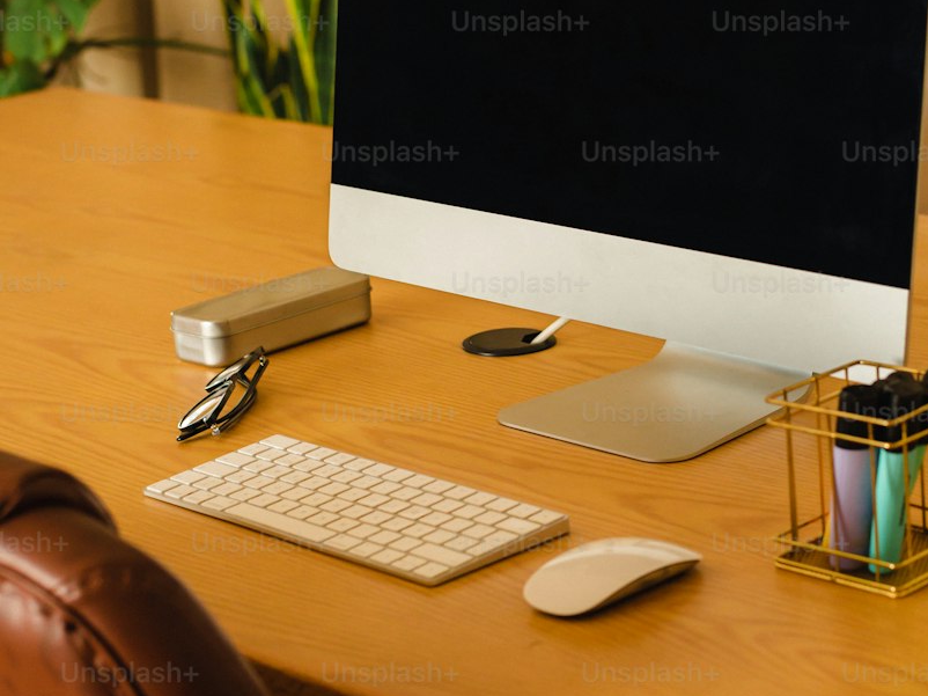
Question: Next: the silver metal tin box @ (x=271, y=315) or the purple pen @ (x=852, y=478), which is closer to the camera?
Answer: the purple pen

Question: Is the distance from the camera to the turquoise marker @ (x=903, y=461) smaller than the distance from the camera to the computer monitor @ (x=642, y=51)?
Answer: yes

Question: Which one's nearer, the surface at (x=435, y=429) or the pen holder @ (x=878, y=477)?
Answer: the pen holder @ (x=878, y=477)

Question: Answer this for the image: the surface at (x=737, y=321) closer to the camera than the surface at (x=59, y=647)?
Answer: no

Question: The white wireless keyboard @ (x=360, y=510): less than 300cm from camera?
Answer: yes

